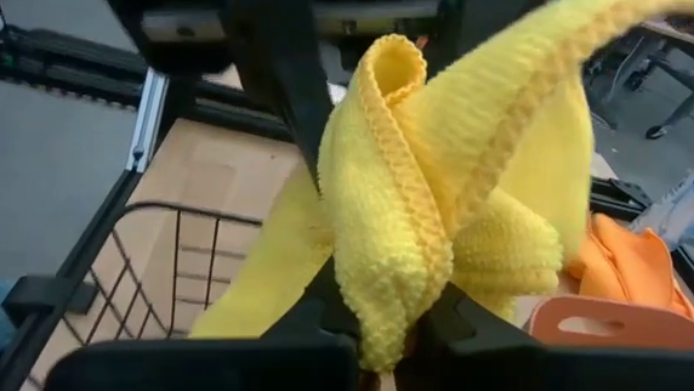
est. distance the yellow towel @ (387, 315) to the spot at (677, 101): 450.9 centimetres
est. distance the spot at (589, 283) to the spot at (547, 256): 43.3 centimetres
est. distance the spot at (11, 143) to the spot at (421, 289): 180.8 centimetres
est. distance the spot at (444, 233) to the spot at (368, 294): 2.1 centimetres
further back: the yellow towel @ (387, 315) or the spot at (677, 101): The spot at (677, 101)
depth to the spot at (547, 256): 9.6 centimetres
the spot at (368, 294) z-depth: 7.1 centimetres
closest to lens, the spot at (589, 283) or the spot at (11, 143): The spot at (589, 283)
